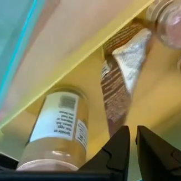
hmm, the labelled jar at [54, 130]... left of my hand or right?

left

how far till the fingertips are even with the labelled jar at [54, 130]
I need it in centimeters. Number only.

4.8

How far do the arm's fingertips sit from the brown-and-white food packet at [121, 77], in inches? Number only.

1.8

